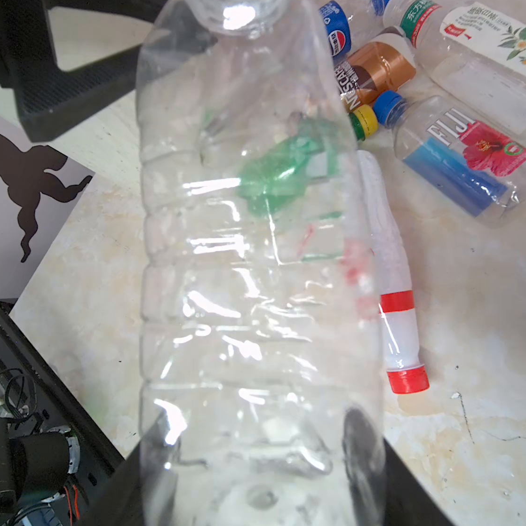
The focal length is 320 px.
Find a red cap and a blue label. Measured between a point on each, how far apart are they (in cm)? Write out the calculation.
Red cap: at (410, 381), depth ≈ 25.3 cm
Blue label: at (473, 188), depth ≈ 26.4 cm
Difference in the image plane ≈ 15.7 cm
Depth difference = 26.4 - 25.3 = 1.1 cm
Total distance = √(difference in the image plane² + depth difference²) = √(15.7² + 1.1²) = 15.7 cm
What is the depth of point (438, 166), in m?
0.284
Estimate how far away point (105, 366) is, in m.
0.405
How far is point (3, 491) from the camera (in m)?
0.264
